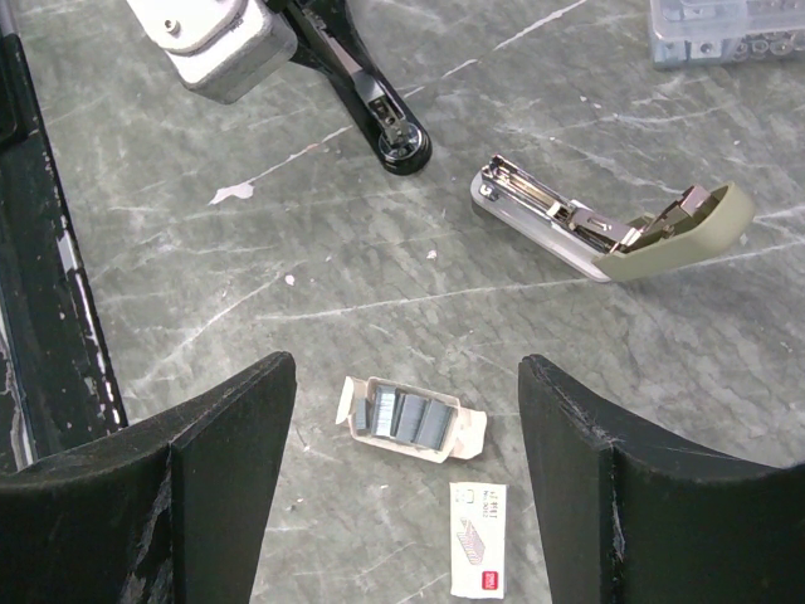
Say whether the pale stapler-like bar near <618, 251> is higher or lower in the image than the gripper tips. higher
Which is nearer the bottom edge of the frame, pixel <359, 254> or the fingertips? the fingertips
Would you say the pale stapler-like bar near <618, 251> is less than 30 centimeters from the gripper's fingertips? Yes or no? yes
